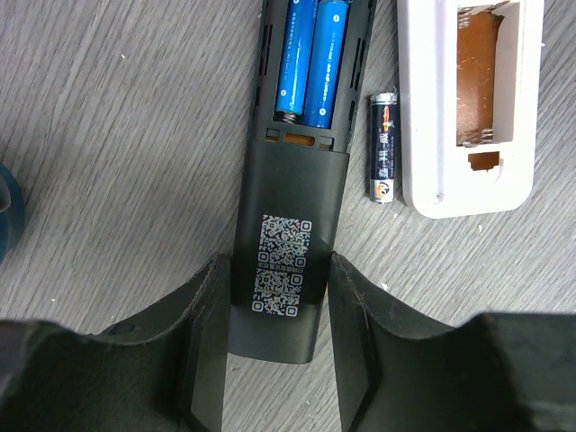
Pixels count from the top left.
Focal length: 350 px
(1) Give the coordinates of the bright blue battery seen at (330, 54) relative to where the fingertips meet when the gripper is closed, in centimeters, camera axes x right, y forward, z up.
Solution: 1.8, -2.9, 7.4
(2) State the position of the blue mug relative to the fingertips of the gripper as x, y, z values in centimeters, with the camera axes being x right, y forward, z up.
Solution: -10.0, -1.8, 1.7
